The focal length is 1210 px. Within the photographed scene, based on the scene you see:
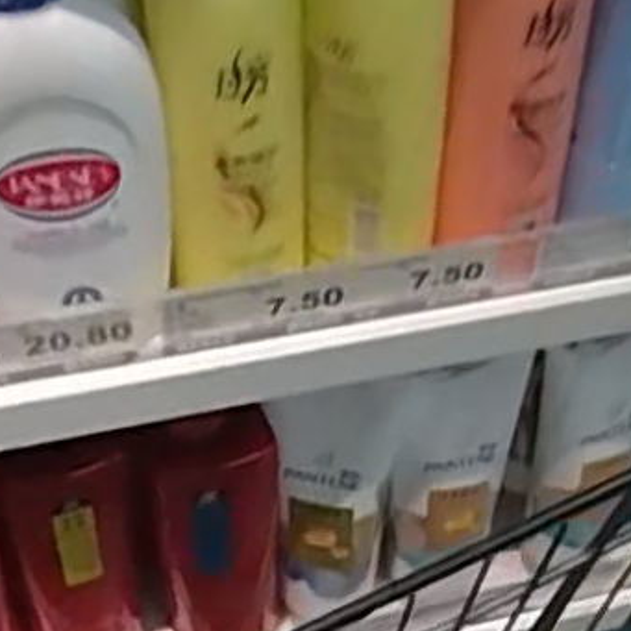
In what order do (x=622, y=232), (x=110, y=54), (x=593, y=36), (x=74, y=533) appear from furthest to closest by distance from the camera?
(x=74, y=533) > (x=622, y=232) > (x=593, y=36) > (x=110, y=54)

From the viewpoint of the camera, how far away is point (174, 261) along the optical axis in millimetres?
537

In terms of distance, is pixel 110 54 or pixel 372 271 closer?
pixel 110 54

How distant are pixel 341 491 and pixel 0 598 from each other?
202 millimetres

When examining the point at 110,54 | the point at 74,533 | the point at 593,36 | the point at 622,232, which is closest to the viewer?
the point at 110,54

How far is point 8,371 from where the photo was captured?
1.760ft

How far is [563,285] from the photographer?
585 mm

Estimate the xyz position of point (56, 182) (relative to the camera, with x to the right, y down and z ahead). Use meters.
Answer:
(-0.102, -0.053, 0.482)

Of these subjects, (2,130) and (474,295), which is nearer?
(2,130)

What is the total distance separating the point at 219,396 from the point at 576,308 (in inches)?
6.99

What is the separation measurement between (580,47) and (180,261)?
0.638ft

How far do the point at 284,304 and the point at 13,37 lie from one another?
0.177m

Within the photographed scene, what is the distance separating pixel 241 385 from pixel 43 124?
6.30 inches

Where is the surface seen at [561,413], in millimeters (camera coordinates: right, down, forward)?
(146, 58, 711)

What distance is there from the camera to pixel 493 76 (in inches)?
20.12

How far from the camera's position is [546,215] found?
56.2 centimetres

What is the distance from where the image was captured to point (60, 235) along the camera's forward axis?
19.72 inches

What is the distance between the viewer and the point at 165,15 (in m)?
0.477

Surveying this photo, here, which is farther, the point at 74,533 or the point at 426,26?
the point at 74,533

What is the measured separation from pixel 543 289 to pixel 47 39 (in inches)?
10.47

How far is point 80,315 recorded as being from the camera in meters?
0.528

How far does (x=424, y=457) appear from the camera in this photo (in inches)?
27.54

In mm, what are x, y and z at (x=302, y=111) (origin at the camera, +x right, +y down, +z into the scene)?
(-6, -90, 535)
